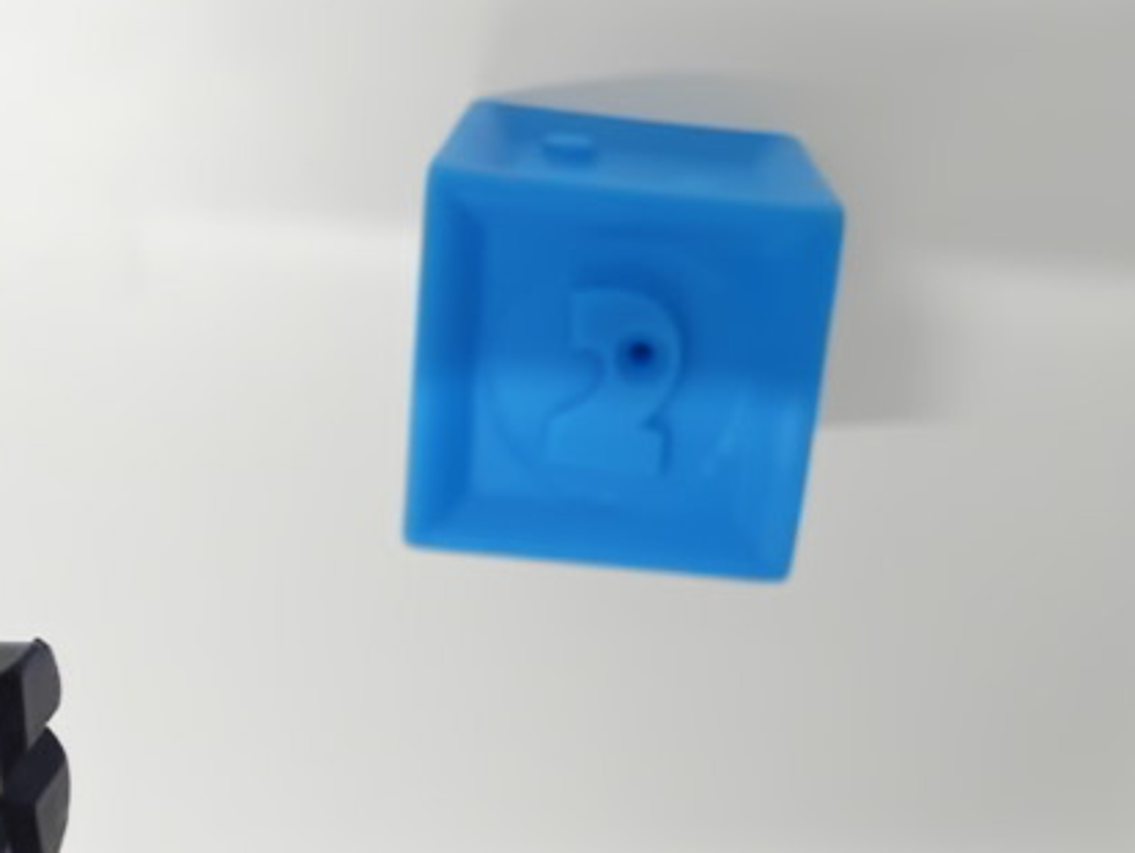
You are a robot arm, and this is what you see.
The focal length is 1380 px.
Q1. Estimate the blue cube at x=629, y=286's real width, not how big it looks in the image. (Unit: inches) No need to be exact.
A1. The blue cube at x=629, y=286: about 2 inches.

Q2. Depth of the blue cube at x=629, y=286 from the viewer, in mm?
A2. The blue cube at x=629, y=286 sits about 182 millimetres away.

